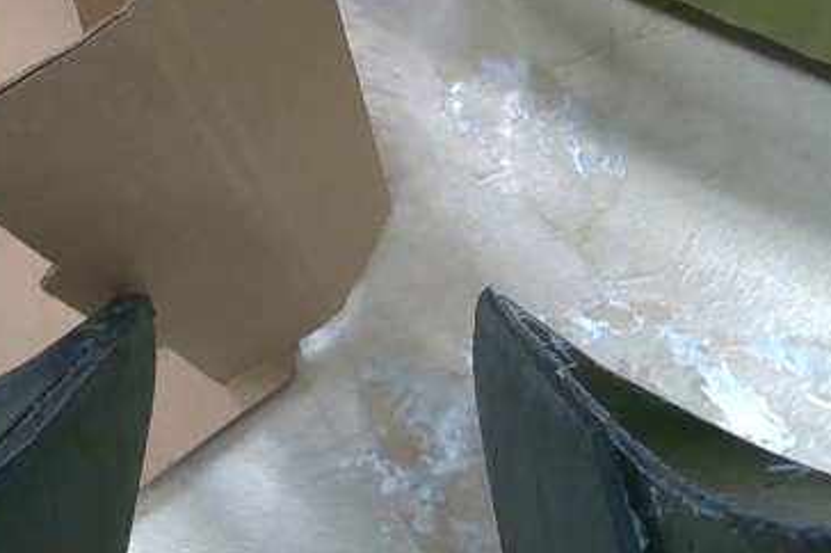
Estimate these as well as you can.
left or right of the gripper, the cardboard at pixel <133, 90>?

left

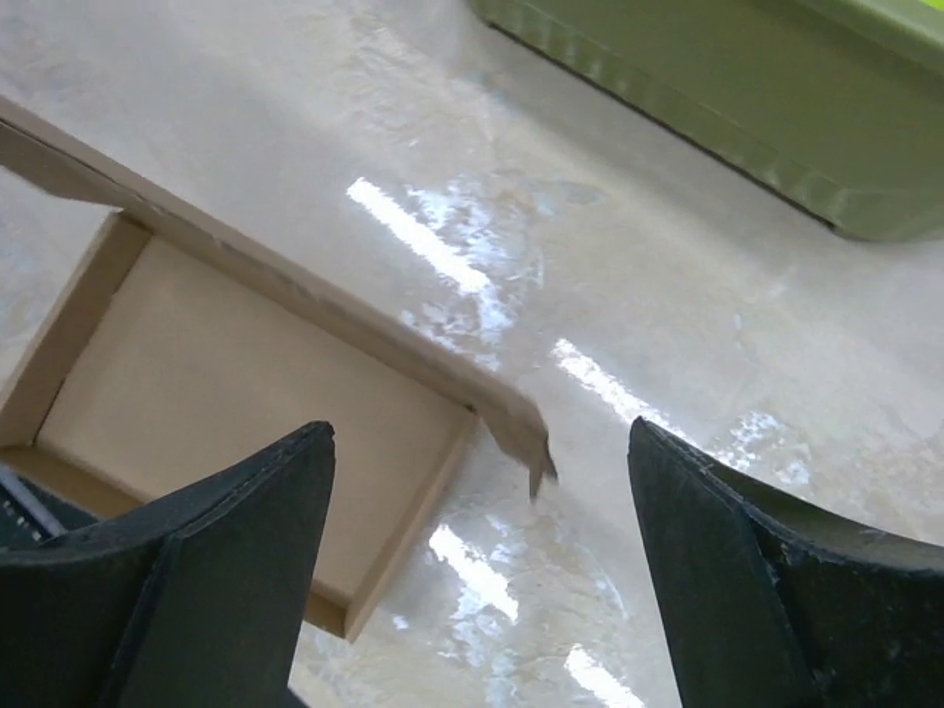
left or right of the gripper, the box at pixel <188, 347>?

left

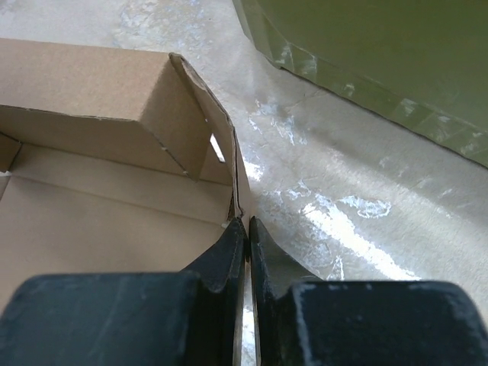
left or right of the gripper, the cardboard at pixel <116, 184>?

left

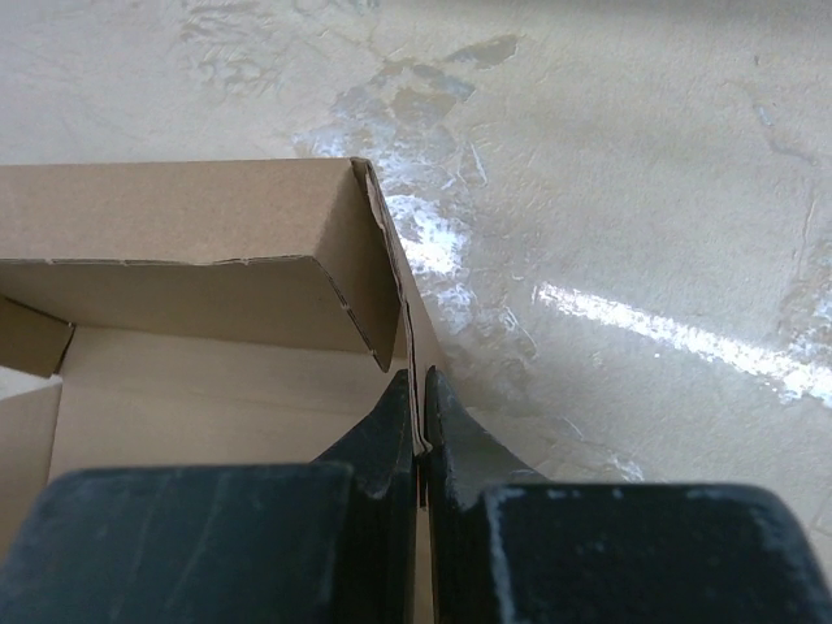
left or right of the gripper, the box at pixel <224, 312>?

left

